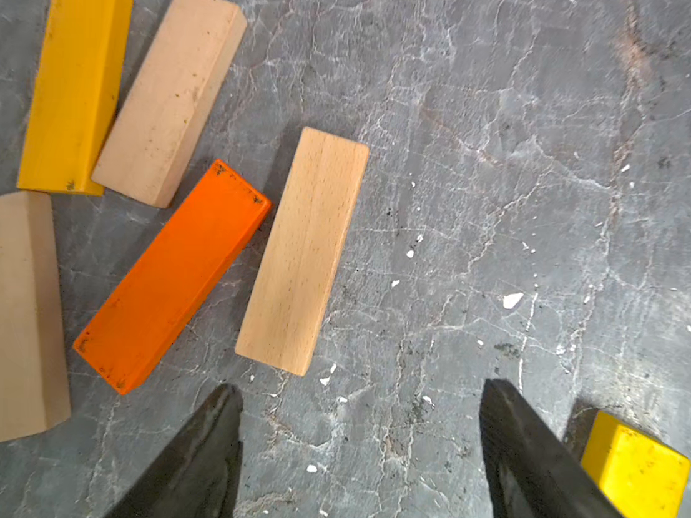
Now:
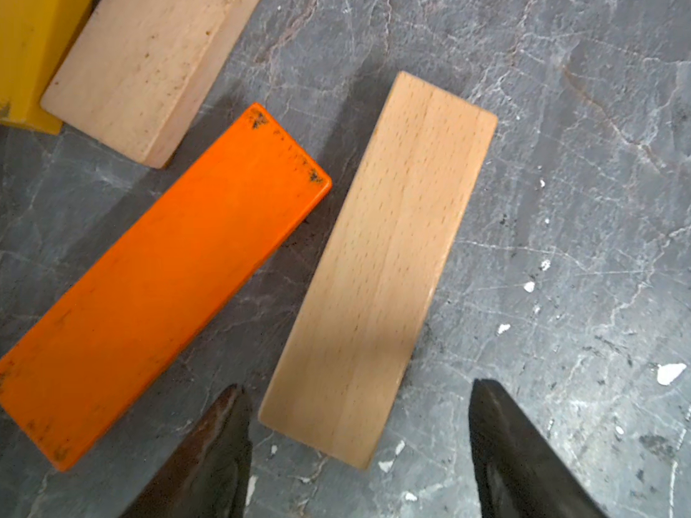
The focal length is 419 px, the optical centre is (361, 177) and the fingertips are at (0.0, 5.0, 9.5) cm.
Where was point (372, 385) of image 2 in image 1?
[302, 322]
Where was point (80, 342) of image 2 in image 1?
[126, 317]
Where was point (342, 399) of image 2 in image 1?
[284, 333]
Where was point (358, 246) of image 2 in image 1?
[287, 239]
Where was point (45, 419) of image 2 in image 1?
[109, 364]
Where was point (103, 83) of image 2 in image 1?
[126, 161]
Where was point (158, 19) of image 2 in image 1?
[155, 117]
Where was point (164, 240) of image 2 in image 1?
[169, 251]
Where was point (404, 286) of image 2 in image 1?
[317, 260]
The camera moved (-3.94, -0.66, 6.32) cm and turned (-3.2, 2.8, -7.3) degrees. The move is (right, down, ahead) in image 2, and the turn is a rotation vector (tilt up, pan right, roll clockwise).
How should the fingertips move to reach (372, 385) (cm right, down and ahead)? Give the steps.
In image 1: (302, 322)
Lens distortion: small
Corrected for the turn = (302, 322) rotated by (3.2, -2.8, 7.3) degrees = (266, 288)
Parallax in x = 266 - 372 = -106 px
Pixels from centre = 266 - 361 = -95 px
Depth = (focal length × move right - pixels from centre × move ahead) / parallax = (419 × (-3.94) - (-95) × 6.32) / (-106) = (-1650.86 - (-600.4)) / (-106) = -1050.46 / (-106) = 9.9 cm
Right of the camera ≈ 0.3 cm
Down from the camera ≈ 4.6 cm
Offset = (right, down, depth) - fingertips = (0.3, 4.6, 9.9) - (0.0, 5.0, 9.5) = (0.3, -0.4, 0.4) cm
Is that point where the fingertips would close? maybe
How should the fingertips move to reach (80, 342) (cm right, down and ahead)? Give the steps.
In image 1: (126, 317)
Lens distortion: small
Corrected for the turn = (126, 317) rotated by (3.2, -2.8, 7.3) degrees = (87, 263)
Parallax in y = 263 - 342 = -79 px
Pixels from centre = 263 - 177 = 86 px
Depth = (focal length × move down - pixels from centre × move ahead) / parallax = (419 × (-0.66) - 86 × 6.32) / (-79) = (-276.54 - 543.52) / (-79) = -820.06 / (-79) = 10.4 cm
Right of the camera ≈ -7.0 cm
Down from the camera ≈ 3.9 cm
Offset = (right, down, depth) - fingertips = (-7.0, 3.9, 10.4) - (0.0, 5.0, 9.5) = (-7.0, -1.1, 0.9) cm
Is that point where the fingertips would close? no
